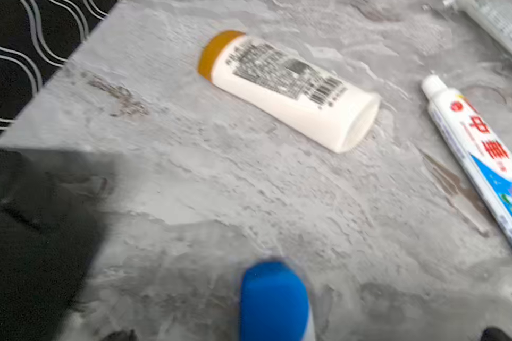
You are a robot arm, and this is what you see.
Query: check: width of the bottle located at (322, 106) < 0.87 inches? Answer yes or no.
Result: no
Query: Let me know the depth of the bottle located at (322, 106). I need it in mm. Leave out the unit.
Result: 184
